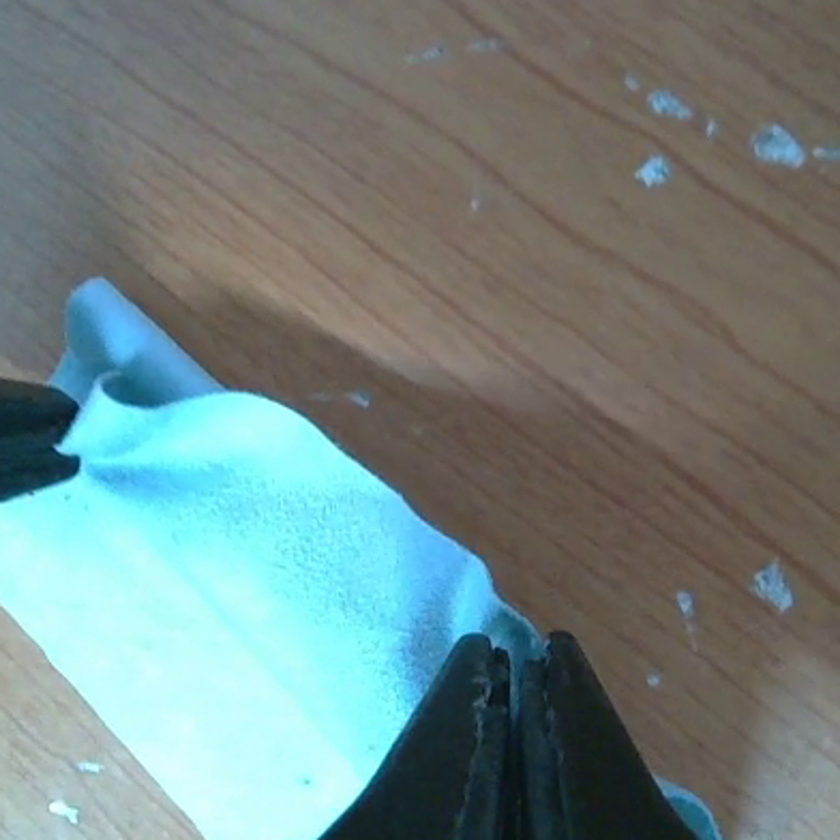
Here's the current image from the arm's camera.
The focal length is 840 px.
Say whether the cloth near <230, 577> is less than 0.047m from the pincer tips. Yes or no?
No
